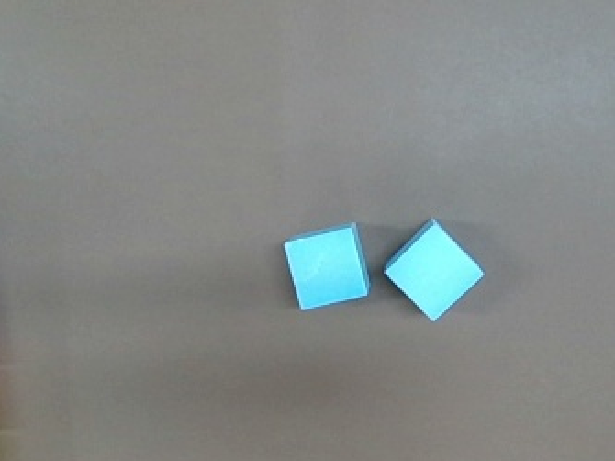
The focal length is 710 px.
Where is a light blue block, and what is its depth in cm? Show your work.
Location: (432, 269)
Endpoints: (406, 243), (459, 296)
Apparent span = √((459 − 406)² + (296 − 243)²) = 75 px
Real span ≈ 6.4 cm
Depth = focal length × real span ÷ apparent span = 710 × 6.4 ÷ 75 = 60.6 cm
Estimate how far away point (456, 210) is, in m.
0.649
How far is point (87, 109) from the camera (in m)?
0.654
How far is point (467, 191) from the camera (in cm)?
64.5
